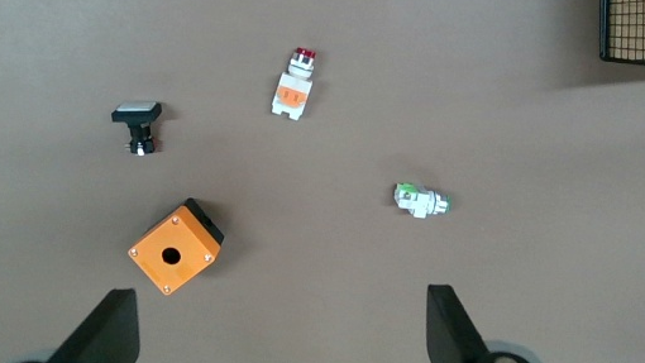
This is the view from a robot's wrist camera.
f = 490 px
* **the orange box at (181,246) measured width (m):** 0.09
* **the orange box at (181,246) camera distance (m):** 0.57
